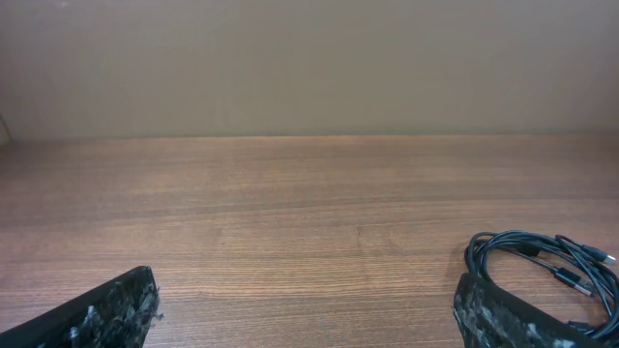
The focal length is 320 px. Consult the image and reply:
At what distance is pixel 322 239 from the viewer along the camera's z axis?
36.3 cm

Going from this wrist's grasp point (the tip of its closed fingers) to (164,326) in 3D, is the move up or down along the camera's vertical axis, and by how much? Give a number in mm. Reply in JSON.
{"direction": "down", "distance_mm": 96}

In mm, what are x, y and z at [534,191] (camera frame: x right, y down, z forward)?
(327, 25, 453)

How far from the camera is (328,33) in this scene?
1.781 ft

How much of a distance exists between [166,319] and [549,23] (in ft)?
2.387

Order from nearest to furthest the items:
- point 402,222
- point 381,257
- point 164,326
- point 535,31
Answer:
point 164,326, point 381,257, point 402,222, point 535,31

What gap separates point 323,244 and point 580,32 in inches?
23.97

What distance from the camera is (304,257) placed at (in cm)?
33.8

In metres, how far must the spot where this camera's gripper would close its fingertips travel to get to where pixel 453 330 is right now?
0.232

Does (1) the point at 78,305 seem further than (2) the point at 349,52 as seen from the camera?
No

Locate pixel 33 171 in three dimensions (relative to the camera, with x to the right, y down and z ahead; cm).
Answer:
(-44.0, -0.5, 49.3)

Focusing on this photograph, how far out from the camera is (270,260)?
0.334 metres

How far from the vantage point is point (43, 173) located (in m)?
0.490

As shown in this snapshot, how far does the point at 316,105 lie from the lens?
23.89 inches

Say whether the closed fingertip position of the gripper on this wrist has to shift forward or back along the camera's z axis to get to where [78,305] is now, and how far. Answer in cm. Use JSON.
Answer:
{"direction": "back", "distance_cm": 2.9}

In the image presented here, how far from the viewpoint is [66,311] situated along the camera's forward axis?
64 millimetres

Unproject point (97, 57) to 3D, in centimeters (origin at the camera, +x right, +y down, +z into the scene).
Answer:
(-37.5, -20.7, 54.6)

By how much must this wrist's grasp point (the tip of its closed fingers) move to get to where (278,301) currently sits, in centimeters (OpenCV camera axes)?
(-2.8, 8.3, 19.4)

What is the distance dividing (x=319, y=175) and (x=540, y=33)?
0.474 metres

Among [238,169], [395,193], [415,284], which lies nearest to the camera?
[415,284]

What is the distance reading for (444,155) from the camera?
55.3cm

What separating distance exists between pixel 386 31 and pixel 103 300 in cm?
57.8

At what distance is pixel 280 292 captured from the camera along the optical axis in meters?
0.298

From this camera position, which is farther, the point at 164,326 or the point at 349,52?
the point at 349,52

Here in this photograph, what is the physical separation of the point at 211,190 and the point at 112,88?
31.5 centimetres

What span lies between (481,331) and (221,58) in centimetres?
57.3

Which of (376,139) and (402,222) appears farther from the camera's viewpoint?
(376,139)
